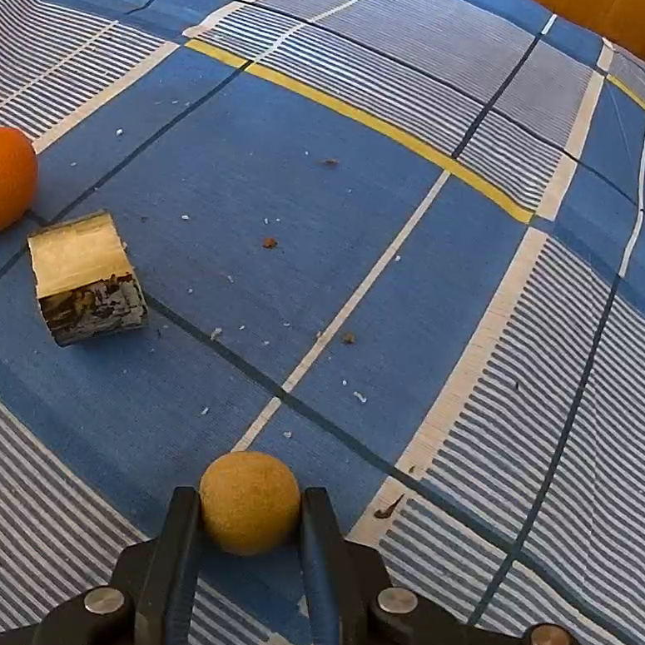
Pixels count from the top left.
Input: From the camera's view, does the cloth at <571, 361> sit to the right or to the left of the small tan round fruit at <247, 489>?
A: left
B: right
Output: B
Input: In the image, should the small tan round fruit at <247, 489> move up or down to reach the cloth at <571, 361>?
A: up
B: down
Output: A
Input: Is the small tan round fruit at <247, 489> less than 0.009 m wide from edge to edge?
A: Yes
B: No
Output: B
